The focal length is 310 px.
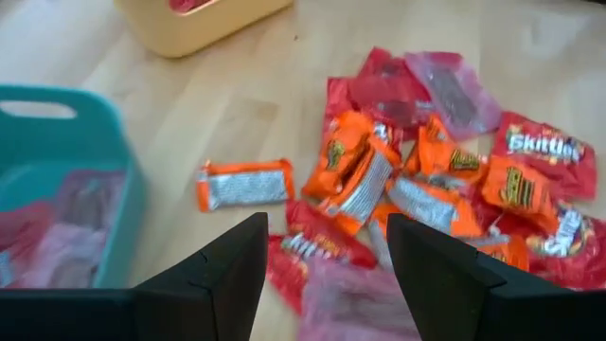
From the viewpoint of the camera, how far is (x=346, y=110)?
0.852 feet

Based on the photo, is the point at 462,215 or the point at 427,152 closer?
the point at 462,215

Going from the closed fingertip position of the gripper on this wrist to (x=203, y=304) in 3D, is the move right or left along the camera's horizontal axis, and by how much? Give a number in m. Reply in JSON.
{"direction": "left", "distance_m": 0.027}

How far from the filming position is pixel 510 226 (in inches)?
8.90

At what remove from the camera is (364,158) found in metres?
0.241

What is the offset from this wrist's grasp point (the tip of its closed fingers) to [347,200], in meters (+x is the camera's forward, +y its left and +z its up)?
(0.120, -0.021, -0.001)

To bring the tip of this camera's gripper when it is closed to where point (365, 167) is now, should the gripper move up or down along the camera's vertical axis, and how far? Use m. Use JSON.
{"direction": "up", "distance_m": 0.024}

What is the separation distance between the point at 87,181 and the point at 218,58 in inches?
6.65

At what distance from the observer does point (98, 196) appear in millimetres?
231

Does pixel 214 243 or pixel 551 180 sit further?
pixel 551 180

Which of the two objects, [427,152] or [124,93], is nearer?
[427,152]

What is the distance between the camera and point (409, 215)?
23.4cm

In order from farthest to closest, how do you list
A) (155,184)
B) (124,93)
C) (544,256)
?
(124,93) > (155,184) > (544,256)

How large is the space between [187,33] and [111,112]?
136 mm

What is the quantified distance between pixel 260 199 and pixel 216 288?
18.5 cm

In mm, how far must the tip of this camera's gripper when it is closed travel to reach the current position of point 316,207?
125

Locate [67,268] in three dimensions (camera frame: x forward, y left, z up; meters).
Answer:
(0.202, 0.158, -0.063)

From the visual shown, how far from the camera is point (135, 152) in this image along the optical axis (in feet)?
0.863

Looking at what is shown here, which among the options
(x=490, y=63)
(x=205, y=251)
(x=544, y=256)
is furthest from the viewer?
(x=490, y=63)

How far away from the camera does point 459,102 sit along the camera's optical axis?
0.983 ft

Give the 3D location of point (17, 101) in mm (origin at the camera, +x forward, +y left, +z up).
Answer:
(200, 190, 47)

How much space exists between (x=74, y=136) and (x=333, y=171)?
193mm

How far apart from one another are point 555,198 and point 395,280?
15.0 centimetres

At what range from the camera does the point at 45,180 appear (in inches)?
9.49

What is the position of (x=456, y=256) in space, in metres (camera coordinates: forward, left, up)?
(0.071, -0.035, -0.019)

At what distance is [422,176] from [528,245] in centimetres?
8.7

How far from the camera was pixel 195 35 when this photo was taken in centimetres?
29.3
